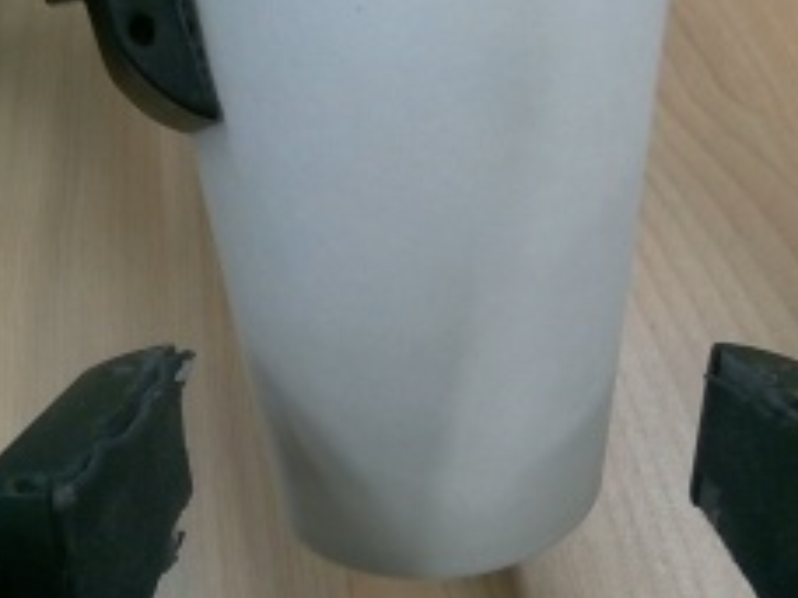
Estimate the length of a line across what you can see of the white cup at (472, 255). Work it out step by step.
Physical size ≈ 5.8 cm
Edges: (222, 255), (631, 255)
Size in pixels = 631 - 222 = 409 px
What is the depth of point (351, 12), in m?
0.08
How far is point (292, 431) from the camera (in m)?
0.12
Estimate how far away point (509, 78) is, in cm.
8.6
